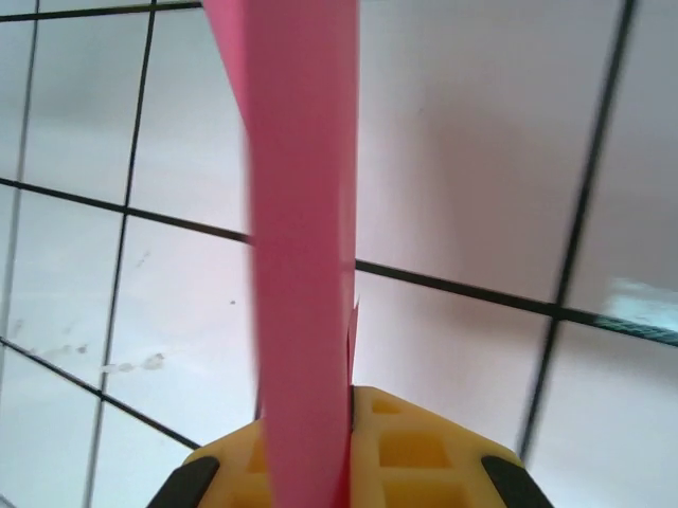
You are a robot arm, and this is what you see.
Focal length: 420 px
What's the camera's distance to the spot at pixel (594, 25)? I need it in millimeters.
It's about 122 mm away.
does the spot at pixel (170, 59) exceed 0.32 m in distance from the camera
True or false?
False
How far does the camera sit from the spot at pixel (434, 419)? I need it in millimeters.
Around 73 mm.
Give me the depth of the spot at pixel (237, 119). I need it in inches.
7.1 in.
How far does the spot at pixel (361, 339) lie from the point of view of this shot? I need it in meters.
It's roughly 0.156 m from the lens.
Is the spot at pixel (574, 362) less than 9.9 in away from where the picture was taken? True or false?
True
